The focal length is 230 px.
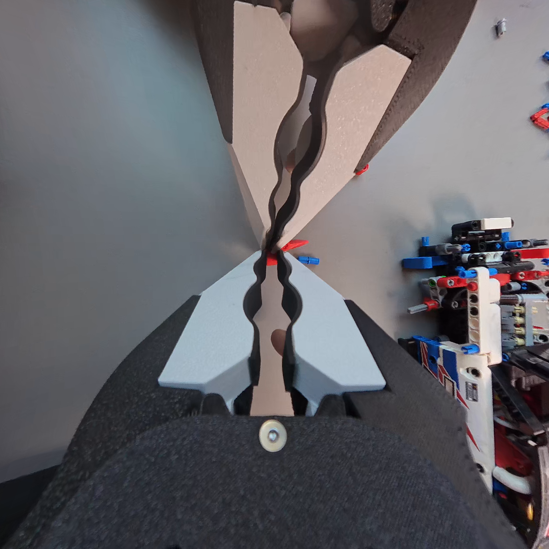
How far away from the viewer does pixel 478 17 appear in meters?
0.191

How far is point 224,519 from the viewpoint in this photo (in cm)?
3.9

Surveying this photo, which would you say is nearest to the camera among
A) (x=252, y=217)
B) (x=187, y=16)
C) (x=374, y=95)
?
(x=374, y=95)

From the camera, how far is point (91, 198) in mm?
142

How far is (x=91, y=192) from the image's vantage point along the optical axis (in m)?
0.142

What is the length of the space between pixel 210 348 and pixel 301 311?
0.117 ft

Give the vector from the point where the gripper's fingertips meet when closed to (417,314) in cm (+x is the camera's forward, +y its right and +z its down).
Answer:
(3.8, 11.8, 4.7)

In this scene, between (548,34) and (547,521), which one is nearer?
(547,521)

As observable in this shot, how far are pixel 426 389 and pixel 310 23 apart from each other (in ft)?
0.425

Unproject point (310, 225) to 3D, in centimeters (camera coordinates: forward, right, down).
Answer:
(17.0, 2.7, -3.6)

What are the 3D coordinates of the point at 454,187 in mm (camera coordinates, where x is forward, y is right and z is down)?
(193, 151, -73)

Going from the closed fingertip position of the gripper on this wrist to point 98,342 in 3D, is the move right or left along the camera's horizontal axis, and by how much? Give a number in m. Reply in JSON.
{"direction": "left", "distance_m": 0.111}

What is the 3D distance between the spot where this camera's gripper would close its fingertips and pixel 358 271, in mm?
72

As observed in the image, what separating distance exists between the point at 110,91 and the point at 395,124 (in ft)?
0.544

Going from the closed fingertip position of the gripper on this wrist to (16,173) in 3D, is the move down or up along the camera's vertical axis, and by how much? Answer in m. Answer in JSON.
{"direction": "up", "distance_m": 0.044}

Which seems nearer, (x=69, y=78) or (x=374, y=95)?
(x=374, y=95)

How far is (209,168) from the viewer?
0.155 meters

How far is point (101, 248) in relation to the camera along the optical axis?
0.144 meters

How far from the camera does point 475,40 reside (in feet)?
0.629

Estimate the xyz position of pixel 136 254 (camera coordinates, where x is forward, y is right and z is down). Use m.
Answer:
(0.148, -0.089, -0.013)

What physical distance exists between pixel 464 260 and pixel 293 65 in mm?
179

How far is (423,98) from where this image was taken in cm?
8.9

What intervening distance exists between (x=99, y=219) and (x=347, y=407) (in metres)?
0.167

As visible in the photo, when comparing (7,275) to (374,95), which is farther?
(7,275)

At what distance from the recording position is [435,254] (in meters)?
0.179

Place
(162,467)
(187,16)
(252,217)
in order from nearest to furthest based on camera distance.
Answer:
1. (162,467)
2. (252,217)
3. (187,16)

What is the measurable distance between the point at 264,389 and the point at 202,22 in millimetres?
190
